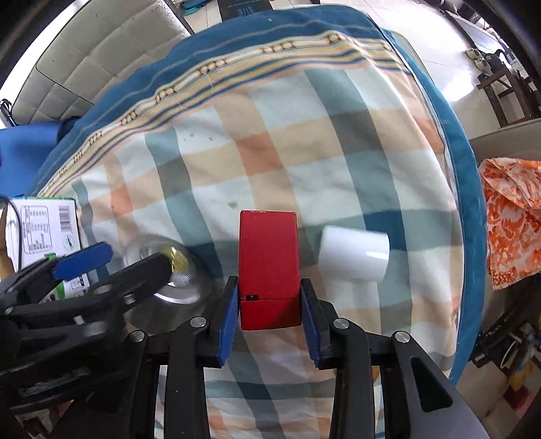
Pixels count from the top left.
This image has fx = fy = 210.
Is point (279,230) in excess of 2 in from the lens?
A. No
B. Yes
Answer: B
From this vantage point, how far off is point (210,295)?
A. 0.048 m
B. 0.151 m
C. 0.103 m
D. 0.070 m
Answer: B
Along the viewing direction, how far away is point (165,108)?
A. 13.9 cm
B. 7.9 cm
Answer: A
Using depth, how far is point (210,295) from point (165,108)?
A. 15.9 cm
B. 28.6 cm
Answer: A
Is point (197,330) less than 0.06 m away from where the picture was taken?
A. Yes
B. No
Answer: B
